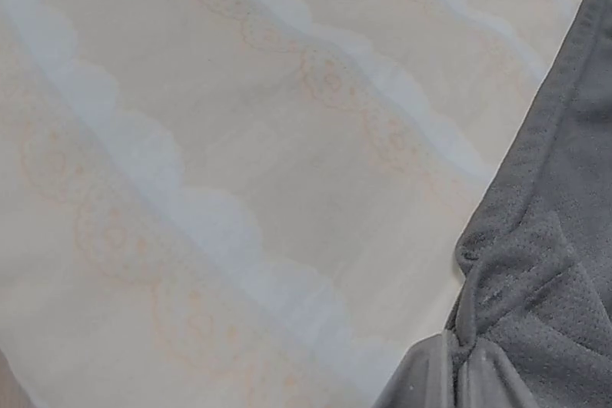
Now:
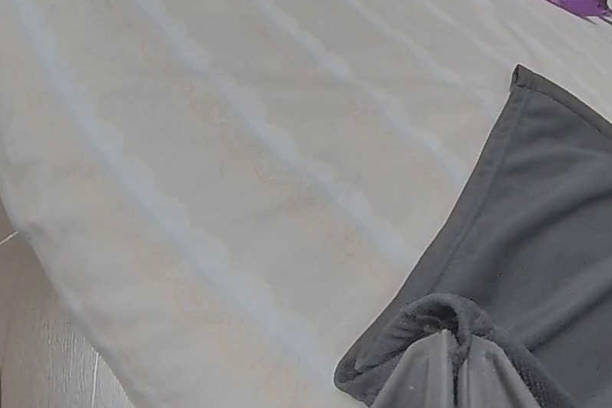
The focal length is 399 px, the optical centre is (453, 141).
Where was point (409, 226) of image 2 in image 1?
[486, 130]
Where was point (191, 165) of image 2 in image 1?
[139, 21]
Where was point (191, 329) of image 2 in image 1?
[101, 292]
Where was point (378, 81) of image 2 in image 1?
out of view
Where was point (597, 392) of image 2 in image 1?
out of view
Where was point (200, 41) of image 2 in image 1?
out of view
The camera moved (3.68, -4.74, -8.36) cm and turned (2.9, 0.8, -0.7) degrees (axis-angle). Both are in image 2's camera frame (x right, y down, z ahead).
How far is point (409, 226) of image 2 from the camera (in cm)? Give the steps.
In image 1: (486, 130)
Lens distortion: small
With the camera's turn undone = (486, 130) rotated by (-2.9, -0.8, 0.7) degrees = (480, 151)
Shift in y = 151 − 226 = -75 px
Pixels from centre = 151 − 141 = 10 px
Depth = (focal length × move down − pixels from centre × move ahead) ÷ shift = (399 × (-4.74) − 10 × (-8.36)) ÷ (-75) = (-1891.26 − (-83.6)) ÷ (-75) = -1807.66 ÷ (-75) = 24.1 cm
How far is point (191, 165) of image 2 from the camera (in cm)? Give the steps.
In image 1: (139, 21)
Lens distortion: too large to triangulate
Depth by eye ≈ 18.9 cm
